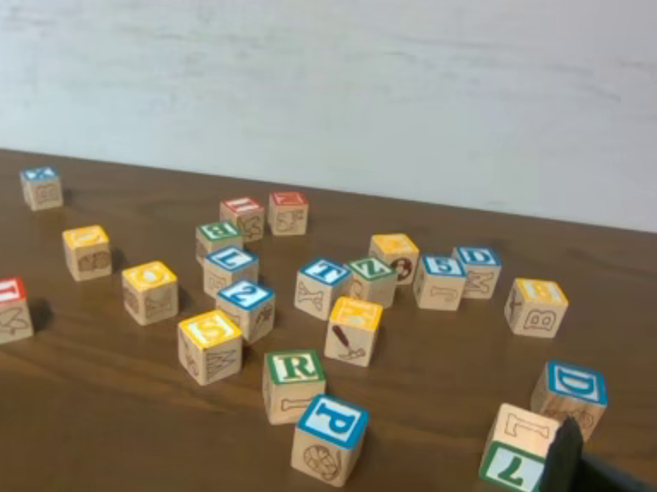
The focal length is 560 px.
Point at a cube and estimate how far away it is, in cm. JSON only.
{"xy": [330, 429], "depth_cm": 27.7}
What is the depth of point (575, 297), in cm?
45.3
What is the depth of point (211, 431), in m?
0.31
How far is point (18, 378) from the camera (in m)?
0.34
